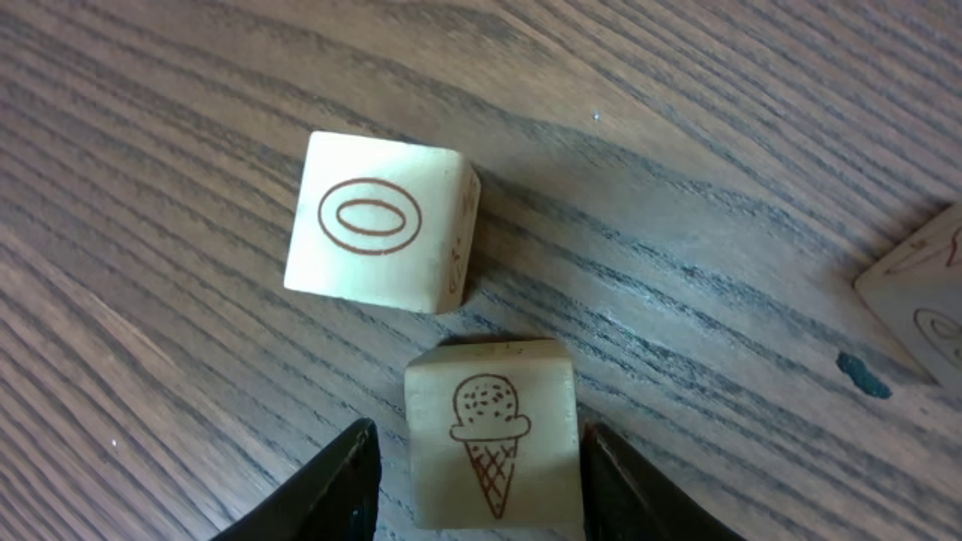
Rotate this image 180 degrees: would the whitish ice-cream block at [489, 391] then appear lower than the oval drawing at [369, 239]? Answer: No.
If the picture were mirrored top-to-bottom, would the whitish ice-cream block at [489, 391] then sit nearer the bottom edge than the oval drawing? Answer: No.
